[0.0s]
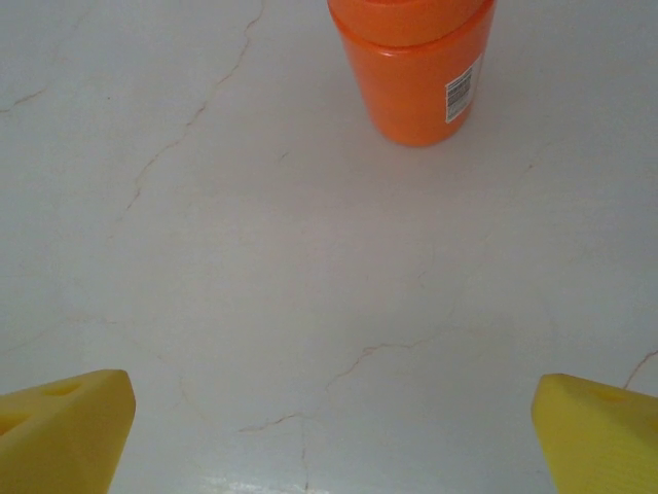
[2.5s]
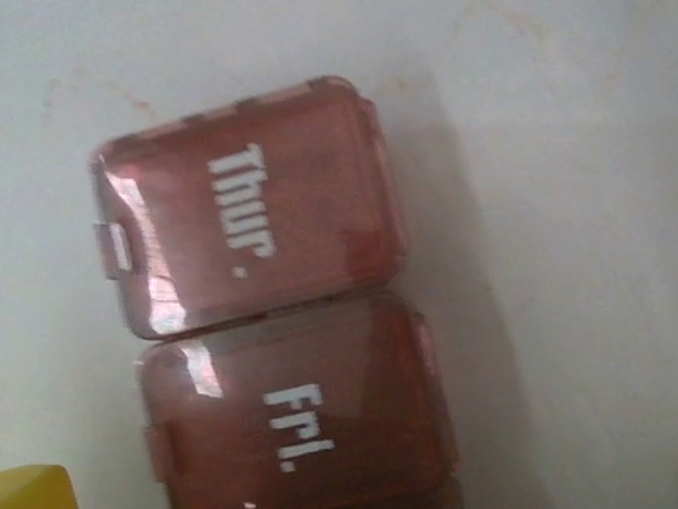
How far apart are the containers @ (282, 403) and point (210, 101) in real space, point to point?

About 5 cm.

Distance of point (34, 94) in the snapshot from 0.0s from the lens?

27 cm.

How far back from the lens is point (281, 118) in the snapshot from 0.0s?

Point (281, 118) in the snapshot from 0.0s sits about 22 cm away.

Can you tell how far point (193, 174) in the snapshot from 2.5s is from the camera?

About 8 cm from the camera.

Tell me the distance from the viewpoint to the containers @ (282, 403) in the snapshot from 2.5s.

About 8 cm from the camera.

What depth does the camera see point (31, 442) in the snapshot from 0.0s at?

It's 6 cm away.

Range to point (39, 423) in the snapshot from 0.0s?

Roughly 7 cm.

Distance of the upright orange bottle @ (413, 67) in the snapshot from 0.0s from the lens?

The depth is 12 cm.

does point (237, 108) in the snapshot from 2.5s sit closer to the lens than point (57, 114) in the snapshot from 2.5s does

Yes

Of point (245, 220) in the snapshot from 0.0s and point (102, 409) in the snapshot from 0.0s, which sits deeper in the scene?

Point (245, 220) in the snapshot from 0.0s lies farther out.

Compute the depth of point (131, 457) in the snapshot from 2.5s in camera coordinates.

I'd estimate 10 cm.

